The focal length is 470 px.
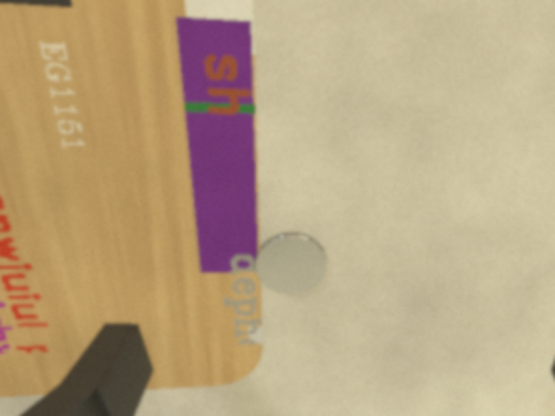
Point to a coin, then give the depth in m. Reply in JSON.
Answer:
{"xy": [290, 262], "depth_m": 0.129}

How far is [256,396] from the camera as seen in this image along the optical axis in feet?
0.510

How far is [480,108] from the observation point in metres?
0.110

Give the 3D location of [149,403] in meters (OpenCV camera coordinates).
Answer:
(-0.039, 0.062, 0.157)

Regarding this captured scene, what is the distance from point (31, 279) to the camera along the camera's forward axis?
13.5cm

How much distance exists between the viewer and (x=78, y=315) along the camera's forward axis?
0.460 feet

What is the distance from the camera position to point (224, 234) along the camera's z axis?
12.8 cm

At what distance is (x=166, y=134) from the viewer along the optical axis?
115 mm

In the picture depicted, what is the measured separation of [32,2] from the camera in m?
0.104

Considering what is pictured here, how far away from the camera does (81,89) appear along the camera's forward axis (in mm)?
111
